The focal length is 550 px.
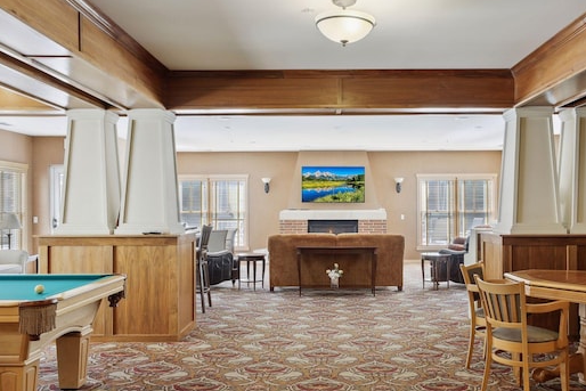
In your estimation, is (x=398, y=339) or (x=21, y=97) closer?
(x=398, y=339)

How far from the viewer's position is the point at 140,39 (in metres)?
5.04

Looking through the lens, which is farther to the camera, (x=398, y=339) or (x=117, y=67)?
(x=398, y=339)

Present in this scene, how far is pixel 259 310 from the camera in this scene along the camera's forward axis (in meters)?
7.62

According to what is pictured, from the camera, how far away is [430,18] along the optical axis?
4446 millimetres

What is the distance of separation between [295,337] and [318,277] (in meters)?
3.20

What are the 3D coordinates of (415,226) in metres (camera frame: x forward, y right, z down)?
(13.87, 3.10, 0.78)

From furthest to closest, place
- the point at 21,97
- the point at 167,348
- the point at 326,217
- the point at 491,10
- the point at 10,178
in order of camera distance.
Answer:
the point at 326,217, the point at 10,178, the point at 21,97, the point at 167,348, the point at 491,10

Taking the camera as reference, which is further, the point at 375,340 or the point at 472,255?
the point at 472,255

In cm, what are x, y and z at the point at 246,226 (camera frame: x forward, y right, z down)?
(1412, -117, 78)

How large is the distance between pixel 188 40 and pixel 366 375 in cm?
332

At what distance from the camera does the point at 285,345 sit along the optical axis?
18.5ft

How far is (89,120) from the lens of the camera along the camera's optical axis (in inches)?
246

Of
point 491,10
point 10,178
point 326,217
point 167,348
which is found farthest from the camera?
point 326,217

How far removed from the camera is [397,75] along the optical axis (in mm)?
6120

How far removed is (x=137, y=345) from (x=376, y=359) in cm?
248

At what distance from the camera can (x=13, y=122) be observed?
10.1m

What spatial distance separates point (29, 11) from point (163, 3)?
1.04m

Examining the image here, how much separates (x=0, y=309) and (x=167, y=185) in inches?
119

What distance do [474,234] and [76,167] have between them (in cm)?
482

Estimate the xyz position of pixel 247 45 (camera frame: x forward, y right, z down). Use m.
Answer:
(5.20, -0.42, -1.40)

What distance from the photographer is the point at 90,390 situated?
4319 mm

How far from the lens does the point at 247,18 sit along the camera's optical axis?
4496 millimetres
